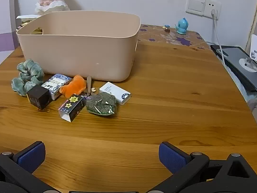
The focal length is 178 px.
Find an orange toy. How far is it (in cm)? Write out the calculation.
Pixel: (74, 86)
Opposite edges: (63, 95), (84, 79)
Span in pixels = sqrt((84 - 63)**2 + (95 - 79)**2) = 26 px
Physical span ~ 5.7 cm
Depth = focal length * physical span / span in pixels = 178 * 5.7 / 26 = 39.0 cm
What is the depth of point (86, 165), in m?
0.27
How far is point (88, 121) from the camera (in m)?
0.33
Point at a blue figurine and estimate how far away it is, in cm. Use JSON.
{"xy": [181, 26], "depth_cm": 64.8}
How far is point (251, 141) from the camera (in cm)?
27.8
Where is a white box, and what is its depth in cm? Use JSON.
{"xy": [114, 93], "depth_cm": 37.2}
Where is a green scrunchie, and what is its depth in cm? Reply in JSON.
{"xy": [27, 77], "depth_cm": 40.0}
